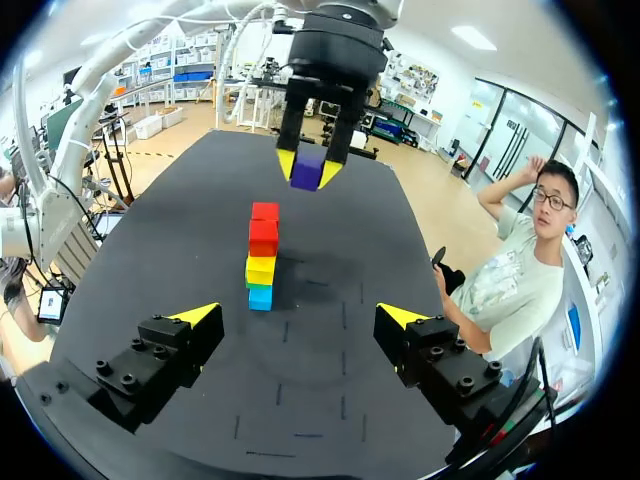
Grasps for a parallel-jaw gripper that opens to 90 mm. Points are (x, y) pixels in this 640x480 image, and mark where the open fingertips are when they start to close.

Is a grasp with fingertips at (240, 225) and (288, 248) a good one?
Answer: Yes

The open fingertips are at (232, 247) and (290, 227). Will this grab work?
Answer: Yes

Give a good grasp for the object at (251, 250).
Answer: [[241, 245], [285, 249]]

